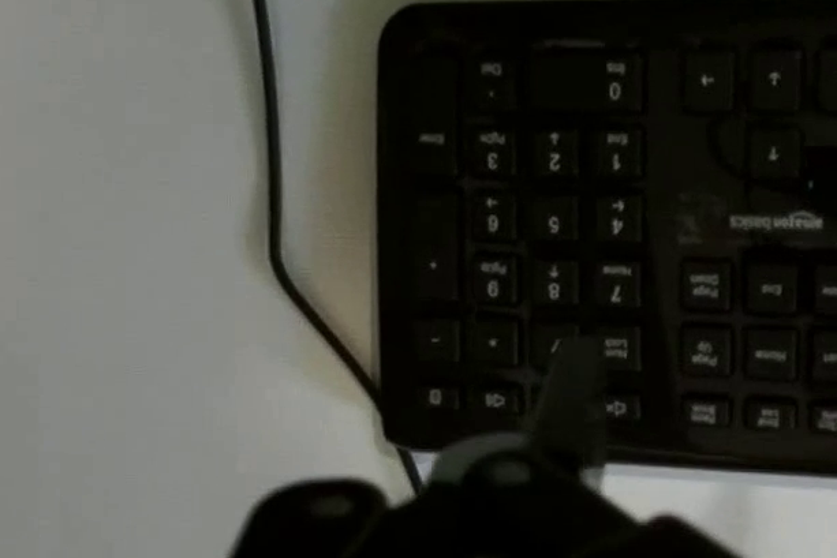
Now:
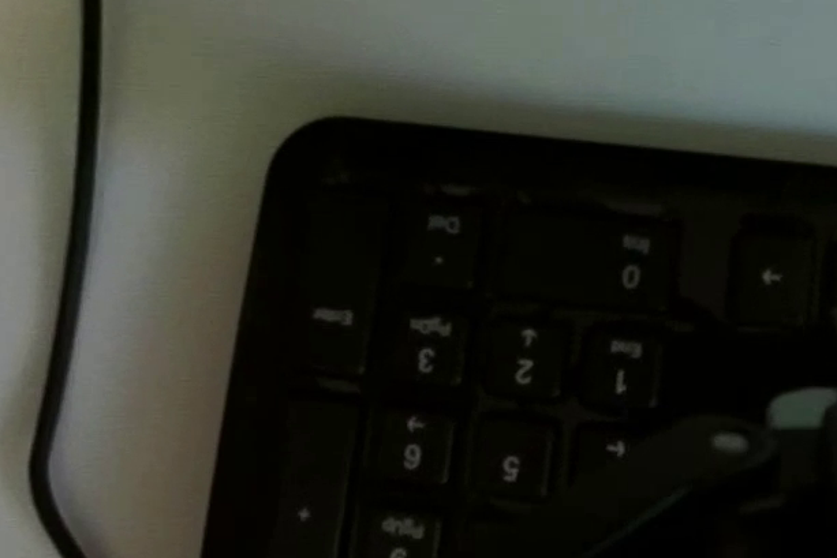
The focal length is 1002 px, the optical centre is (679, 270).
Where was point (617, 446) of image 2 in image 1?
[619, 204]
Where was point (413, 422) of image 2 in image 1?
[490, 201]
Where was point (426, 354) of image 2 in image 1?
[492, 156]
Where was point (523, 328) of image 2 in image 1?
[550, 132]
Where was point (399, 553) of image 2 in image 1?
[493, 283]
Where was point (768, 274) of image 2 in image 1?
[705, 78]
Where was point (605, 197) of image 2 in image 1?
[594, 38]
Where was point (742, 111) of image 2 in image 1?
out of view
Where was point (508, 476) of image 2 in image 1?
[553, 230]
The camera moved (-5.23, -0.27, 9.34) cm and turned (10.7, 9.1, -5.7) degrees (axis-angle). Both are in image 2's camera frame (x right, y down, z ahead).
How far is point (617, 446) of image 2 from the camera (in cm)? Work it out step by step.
Match in image 1: (619, 204)
Lens distortion: small
With the camera's turn undone = (619, 204) rotated by (-10.7, -9.1, 5.7) degrees = (453, 379)
Parallax in x = 453 − 617 = -164 px
Pixels from centre = 453 − 679 = -226 px
Depth = (focal length × move right − pixels from centre × move ahead) / parallax = (1002 × (-5.23) − (-226) × 9.34) / (-164) = (-5240.46 − (-2110.84)) / (-164) = -3129.62 / (-164) = 19.1 cm
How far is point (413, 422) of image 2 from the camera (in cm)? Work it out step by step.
Match in image 1: (490, 201)
Lens distortion: small
With the camera's turn undone = (490, 201) rotated by (-10.7, -9.1, 5.7) degrees = (316, 362)
Parallax in x = 316 − 413 = -97 px
Pixels from centre = 316 − 679 = -363 px
Depth = (focal length × move right − pixels from centre × move ahead) / parallax = (1002 × (-5.23) − (-363) × 9.34) / (-97) = (-5240.46 − (-3390.42)) / (-97) = -1850.04 / (-97) = 19.1 cm
